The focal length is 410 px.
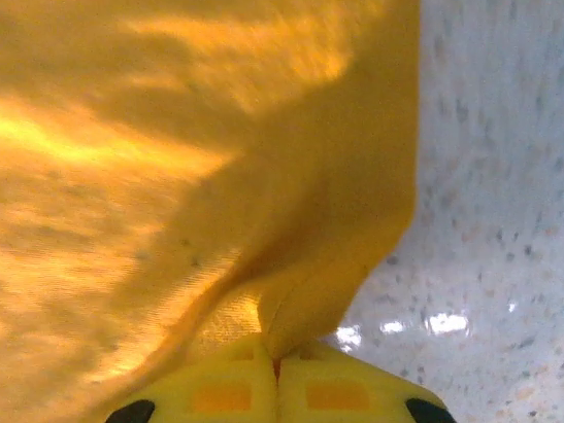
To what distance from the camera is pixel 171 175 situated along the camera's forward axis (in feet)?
0.36

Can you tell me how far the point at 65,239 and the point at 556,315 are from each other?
14.1cm

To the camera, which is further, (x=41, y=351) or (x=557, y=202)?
(x=41, y=351)

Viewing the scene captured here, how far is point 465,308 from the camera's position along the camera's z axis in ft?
0.37

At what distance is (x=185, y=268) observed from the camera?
0.383 feet

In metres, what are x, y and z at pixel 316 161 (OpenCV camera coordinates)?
(0.009, -0.013, 0.104)

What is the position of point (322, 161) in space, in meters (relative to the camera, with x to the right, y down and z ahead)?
(0.010, -0.013, 0.104)

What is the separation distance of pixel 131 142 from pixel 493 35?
9.4cm

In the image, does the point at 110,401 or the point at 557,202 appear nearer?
the point at 557,202

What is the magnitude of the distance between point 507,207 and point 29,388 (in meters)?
0.16

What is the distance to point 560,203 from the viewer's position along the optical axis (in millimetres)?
103

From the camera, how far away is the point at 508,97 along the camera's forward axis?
97mm

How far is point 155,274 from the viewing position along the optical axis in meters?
0.12

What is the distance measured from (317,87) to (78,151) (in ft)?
0.22

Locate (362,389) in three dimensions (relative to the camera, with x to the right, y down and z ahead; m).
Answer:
(0.014, 0.031, 0.070)

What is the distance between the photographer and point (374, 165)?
104 millimetres

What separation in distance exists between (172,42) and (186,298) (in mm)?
71

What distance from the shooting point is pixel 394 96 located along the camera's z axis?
3.90 inches

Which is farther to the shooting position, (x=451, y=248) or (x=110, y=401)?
(x=110, y=401)

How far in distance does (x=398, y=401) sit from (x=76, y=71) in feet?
0.35

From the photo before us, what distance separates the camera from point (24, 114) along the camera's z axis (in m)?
0.11
